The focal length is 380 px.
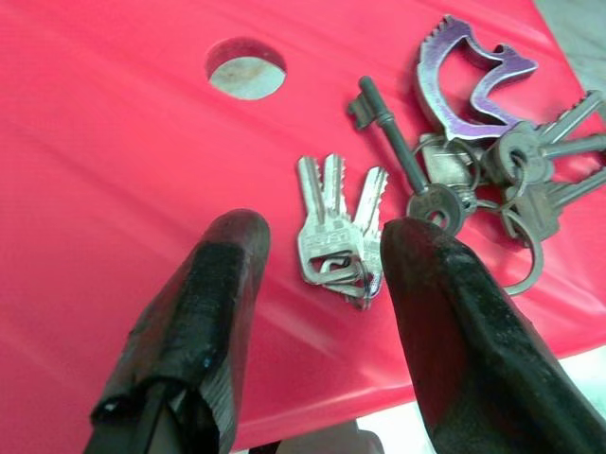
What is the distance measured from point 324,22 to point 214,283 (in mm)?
137

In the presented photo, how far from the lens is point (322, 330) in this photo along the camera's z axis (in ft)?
0.380

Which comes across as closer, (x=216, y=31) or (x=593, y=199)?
(x=593, y=199)

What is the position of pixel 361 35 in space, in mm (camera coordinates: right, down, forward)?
(25, -76, 158)

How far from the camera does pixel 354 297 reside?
118 millimetres

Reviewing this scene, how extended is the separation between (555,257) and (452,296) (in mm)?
87

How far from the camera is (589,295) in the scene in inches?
4.80

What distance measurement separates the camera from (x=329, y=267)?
0.123 m

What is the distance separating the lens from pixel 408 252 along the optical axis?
8.7cm

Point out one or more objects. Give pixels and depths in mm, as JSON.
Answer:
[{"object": "stool", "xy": [114, 113], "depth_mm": 144}]

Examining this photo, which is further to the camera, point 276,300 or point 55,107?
point 55,107

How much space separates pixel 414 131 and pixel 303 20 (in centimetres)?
6.9

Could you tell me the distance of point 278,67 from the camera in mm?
160

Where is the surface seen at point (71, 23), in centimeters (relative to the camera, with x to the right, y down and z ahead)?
(-9.6, -8.2, 16.0)

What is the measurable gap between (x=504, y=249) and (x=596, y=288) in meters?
0.030

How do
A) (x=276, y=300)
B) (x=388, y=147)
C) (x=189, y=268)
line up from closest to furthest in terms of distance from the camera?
(x=189, y=268) < (x=276, y=300) < (x=388, y=147)

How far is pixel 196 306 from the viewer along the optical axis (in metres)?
0.059

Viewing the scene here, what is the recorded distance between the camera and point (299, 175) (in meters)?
0.135
